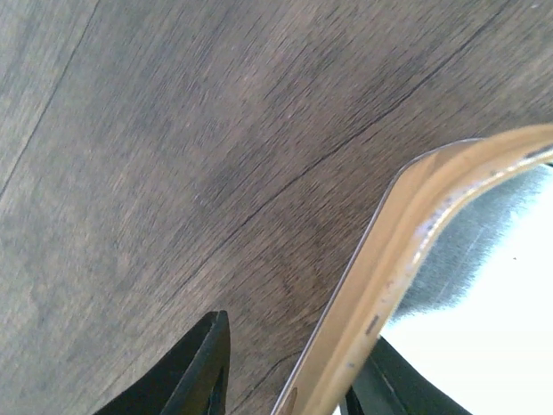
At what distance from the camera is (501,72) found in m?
0.085

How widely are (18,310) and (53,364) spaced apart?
0.091 feet

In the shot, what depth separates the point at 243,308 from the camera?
11.5cm

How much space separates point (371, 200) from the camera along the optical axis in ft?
0.322

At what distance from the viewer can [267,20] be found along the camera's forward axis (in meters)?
0.099

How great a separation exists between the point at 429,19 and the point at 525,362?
0.093m

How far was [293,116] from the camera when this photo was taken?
0.331 feet

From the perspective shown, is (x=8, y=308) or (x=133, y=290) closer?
(x=133, y=290)

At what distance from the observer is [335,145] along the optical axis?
0.099 meters

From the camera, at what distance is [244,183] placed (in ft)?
0.356

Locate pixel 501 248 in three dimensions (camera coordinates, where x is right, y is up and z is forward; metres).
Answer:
(0.058, -0.011, 0.089)

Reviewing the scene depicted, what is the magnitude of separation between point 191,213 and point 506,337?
0.098 m

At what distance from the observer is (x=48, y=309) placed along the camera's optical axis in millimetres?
142

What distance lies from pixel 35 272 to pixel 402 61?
0.156 m

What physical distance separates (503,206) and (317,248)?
0.050 meters

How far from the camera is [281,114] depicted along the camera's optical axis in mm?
102

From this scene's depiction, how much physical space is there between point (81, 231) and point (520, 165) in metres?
0.139

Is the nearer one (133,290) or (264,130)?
(264,130)

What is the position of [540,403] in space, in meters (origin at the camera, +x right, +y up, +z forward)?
(0.070, -0.052, 0.092)

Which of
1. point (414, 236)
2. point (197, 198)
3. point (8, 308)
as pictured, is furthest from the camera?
point (8, 308)

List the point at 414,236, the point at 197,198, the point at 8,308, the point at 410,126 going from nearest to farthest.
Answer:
1. the point at 414,236
2. the point at 410,126
3. the point at 197,198
4. the point at 8,308

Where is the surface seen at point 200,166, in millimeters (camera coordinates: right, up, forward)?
(-24, 13, 112)

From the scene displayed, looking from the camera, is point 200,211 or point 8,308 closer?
point 200,211
